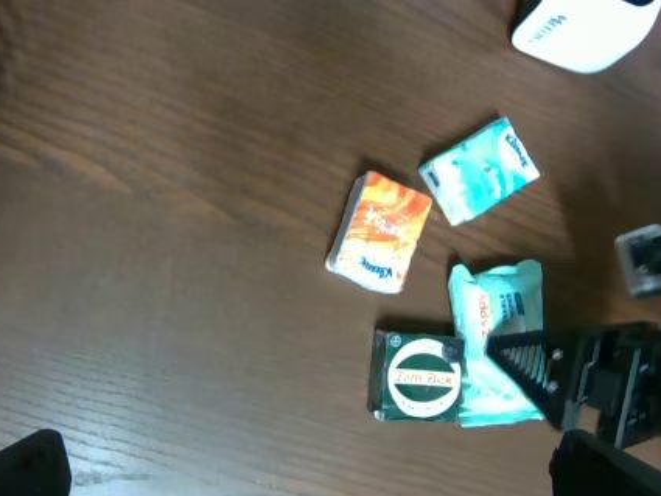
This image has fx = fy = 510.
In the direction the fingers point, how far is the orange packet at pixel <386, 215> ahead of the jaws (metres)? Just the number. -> 0.26
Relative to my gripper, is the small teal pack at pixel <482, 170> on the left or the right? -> right
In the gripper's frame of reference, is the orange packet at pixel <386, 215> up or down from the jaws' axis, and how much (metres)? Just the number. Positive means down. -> 0.04
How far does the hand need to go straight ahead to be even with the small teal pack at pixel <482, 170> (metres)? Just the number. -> 0.30
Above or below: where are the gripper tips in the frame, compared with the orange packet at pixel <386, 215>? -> below
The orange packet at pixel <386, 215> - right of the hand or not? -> yes
